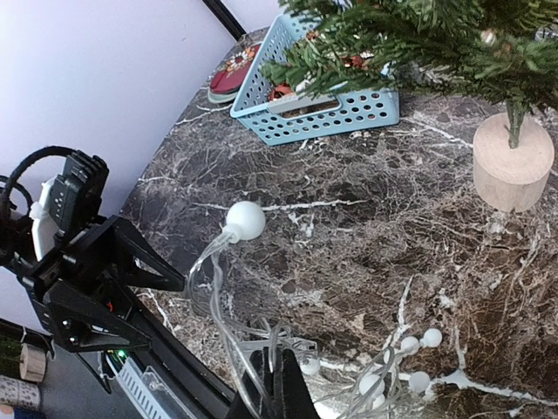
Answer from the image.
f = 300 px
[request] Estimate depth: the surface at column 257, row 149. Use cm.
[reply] Depth: 44.6cm.
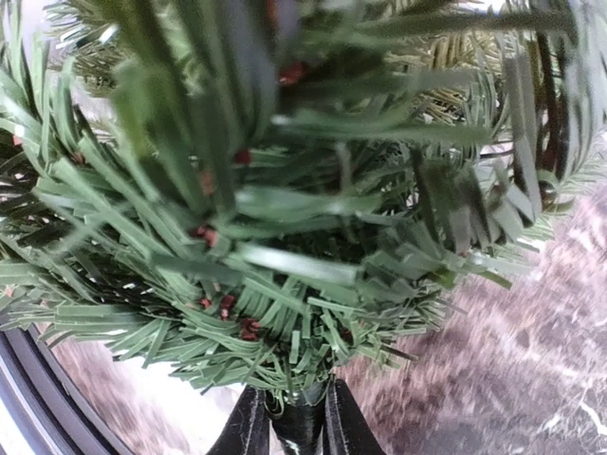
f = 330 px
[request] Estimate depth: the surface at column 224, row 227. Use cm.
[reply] Depth: 6.1cm.
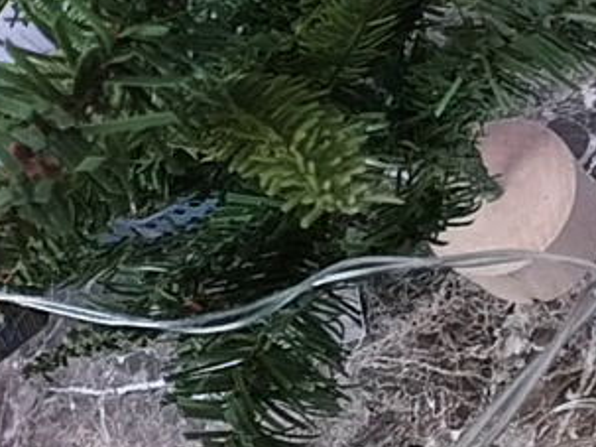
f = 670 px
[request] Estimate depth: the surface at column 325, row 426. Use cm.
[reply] Depth: 36.3cm.
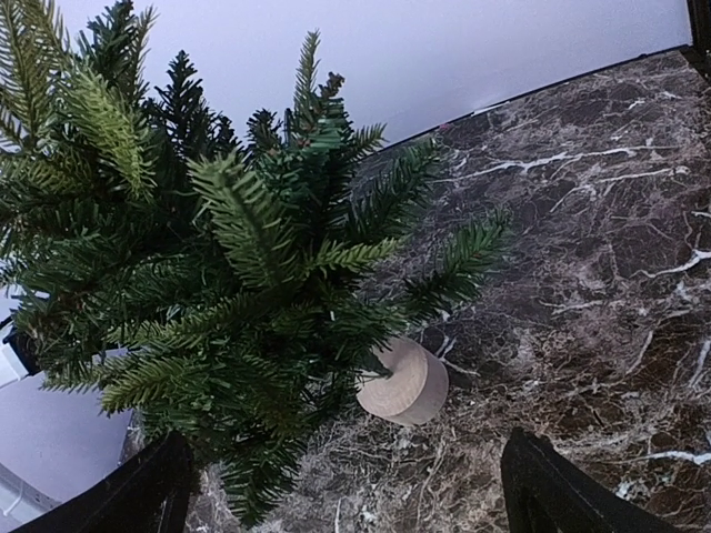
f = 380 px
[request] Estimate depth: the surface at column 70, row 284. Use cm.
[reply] Depth: 13.8cm.
